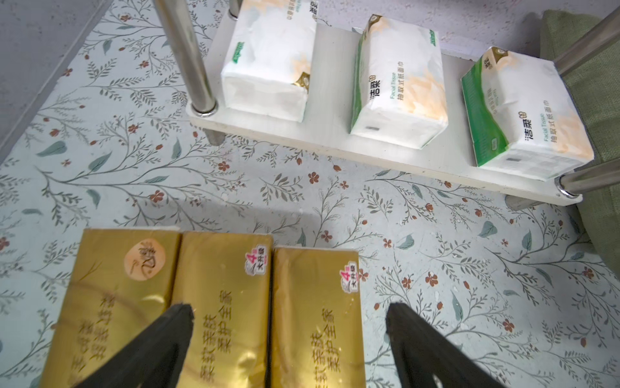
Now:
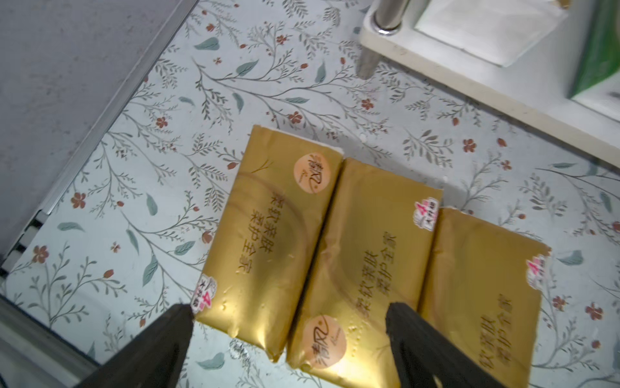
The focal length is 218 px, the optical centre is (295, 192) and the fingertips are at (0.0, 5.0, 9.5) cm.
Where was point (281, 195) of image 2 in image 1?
[112, 293]
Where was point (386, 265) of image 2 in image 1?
[225, 323]
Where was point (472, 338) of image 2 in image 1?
[306, 359]
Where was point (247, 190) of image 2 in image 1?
[76, 300]
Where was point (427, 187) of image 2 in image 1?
[256, 235]
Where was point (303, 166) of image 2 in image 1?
[133, 257]
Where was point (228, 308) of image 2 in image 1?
out of view
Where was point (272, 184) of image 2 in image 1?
[102, 285]
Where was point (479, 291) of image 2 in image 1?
[308, 312]
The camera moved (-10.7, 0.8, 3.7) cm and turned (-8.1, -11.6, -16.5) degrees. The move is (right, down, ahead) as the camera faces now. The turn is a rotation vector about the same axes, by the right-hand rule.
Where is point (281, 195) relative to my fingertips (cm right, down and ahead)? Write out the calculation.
Same point in image 1: (112, 293)
Lens distortion: small
With the camera's turn undone = (112, 293) rotated by (8.1, 11.6, 16.5) degrees = (169, 207)
Shift in x = 169 − 281 = -112 px
Pixels from centre = 169 − 295 = -126 px
Depth = (focal length × move right − pixels from centre × move ahead) ÷ shift = (218 × (-10.7) − (-126) × 3.7) ÷ (-112) = (-2332.6 − (-466.2)) ÷ (-112) = -1866.4 ÷ (-112) = 16.7 cm
Right of the camera = (x − centre x) × depth ÷ focal length = (281 − 295) × 16.7 ÷ 218 = -1.1 cm
Down from the camera = (y − centre y) × depth ÷ focal length = (195 − 192) × 16.7 ÷ 218 = 0.2 cm
From the fingertips = (right, down, depth) − fingertips = (-1.1, 0.2, 16.7) − (0.0, 5.0, 9.5) = (-1.1, -4.8, 7.2) cm
If I closed now, would that point be between the fingertips? no
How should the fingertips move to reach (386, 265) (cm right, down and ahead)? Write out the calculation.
Same point in image 1: (225, 323)
Lens distortion: small
With the camera's turn undone = (225, 323) rotated by (8.1, 11.6, 16.5) degrees = (248, 263)
Shift in x = 248 − 386 = -138 px
Pixels from centre = 248 − 295 = -47 px
Depth = (focal length × move right − pixels from centre × move ahead) ÷ shift = (218 × (-10.7) − (-47) × 3.7) ÷ (-138) = (-2332.6 − (-173.9)) ÷ (-138) = -2158.7 ÷ (-138) = 15.6 cm
Right of the camera ≈ 6.6 cm
Down from the camera ≈ 5.0 cm
From the fingertips = (right, down, depth) − fingertips = (6.6, 5.0, 15.6) − (0.0, 5.0, 9.5) = (6.6, 0.0, 6.1) cm
If I closed now, would that point be between the fingertips? no
